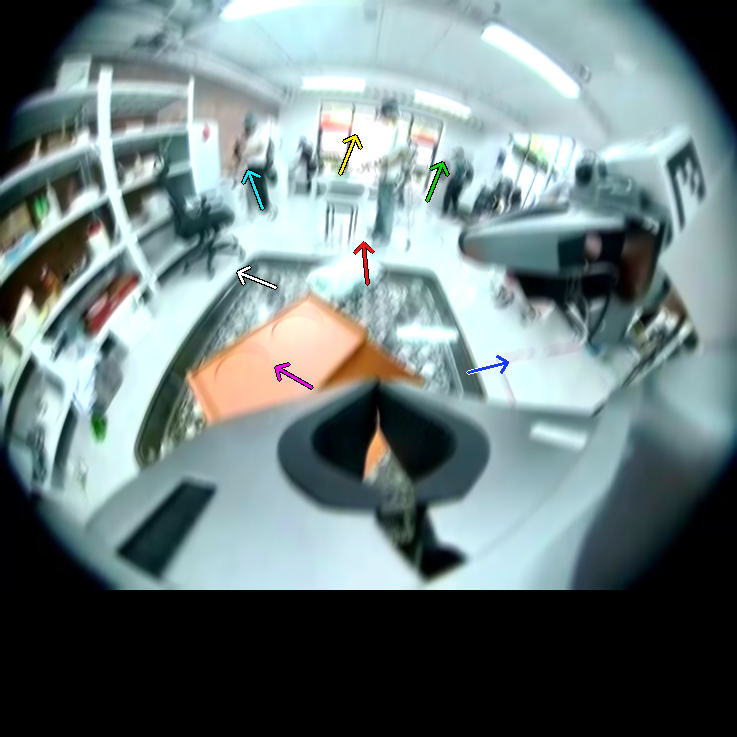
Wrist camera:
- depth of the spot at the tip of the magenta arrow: 0.2 m.
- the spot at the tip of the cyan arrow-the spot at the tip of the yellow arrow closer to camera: The spot at the tip of the cyan arrow.
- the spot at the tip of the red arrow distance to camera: 2.1 m.
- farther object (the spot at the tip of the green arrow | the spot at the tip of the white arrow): The spot at the tip of the green arrow.
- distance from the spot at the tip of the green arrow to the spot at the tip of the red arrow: 3.6 m.
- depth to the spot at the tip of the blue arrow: 1.1 m.
